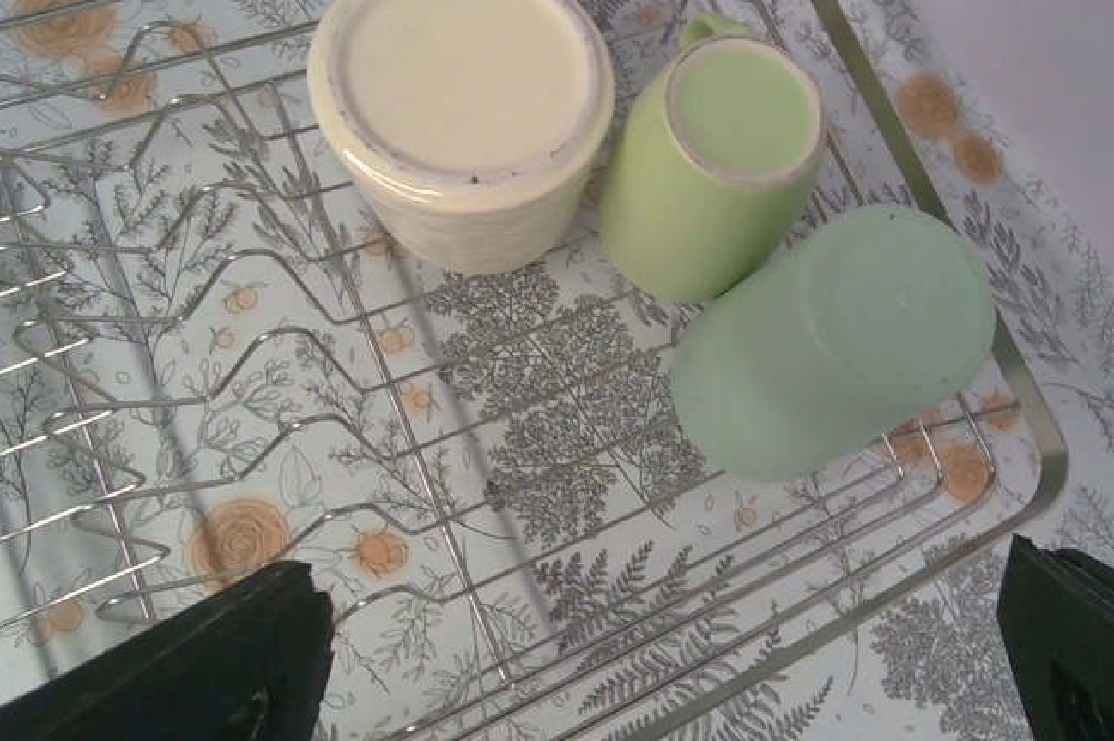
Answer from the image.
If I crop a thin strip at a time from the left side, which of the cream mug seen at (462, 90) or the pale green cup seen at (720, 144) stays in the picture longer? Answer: the pale green cup
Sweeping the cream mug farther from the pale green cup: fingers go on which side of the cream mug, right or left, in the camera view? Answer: right
